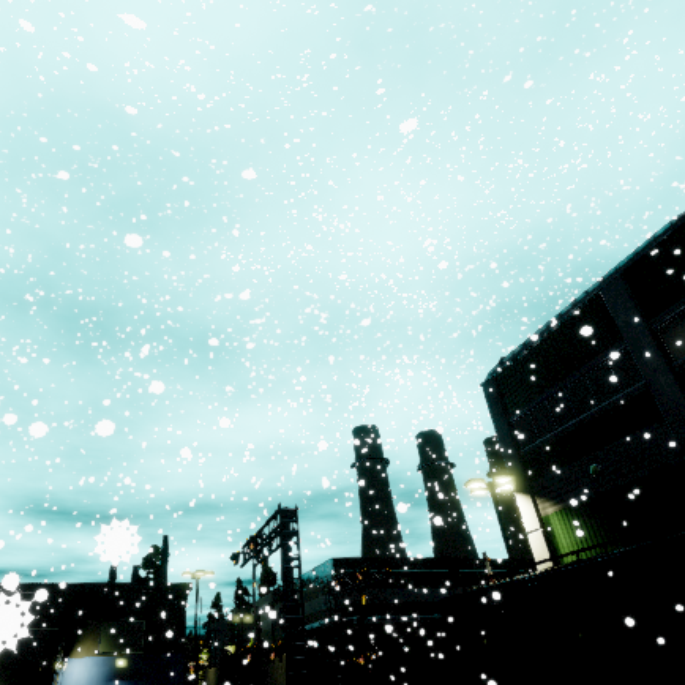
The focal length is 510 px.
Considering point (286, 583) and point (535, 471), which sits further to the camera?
point (535, 471)

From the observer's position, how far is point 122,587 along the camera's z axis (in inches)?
1731

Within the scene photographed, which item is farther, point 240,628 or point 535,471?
point 240,628

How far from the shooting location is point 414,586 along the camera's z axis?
4487cm

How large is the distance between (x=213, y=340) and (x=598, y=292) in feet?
61.3

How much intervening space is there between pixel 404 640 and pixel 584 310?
32.6 m

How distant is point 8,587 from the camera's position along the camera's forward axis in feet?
16.3

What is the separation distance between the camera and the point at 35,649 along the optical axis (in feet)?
111

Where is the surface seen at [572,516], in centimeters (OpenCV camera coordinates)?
(906, 711, 2187)

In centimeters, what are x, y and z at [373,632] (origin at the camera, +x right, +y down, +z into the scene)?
(212, 2338, 4141)

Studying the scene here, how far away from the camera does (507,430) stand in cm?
2555

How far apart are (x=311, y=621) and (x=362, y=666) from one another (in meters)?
8.05

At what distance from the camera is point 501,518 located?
24159mm

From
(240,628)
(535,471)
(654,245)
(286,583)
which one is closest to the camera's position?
(654,245)

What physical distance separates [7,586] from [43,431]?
1.98 meters

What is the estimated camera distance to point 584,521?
69.9ft

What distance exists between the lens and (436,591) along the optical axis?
45440 millimetres

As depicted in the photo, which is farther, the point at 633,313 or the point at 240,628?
the point at 240,628

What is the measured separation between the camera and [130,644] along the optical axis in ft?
141

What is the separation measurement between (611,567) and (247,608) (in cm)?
7134

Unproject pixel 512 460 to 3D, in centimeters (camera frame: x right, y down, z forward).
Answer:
(773, 558, 2503)

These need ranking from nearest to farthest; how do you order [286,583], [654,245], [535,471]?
[654,245] → [286,583] → [535,471]

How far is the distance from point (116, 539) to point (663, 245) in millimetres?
22139
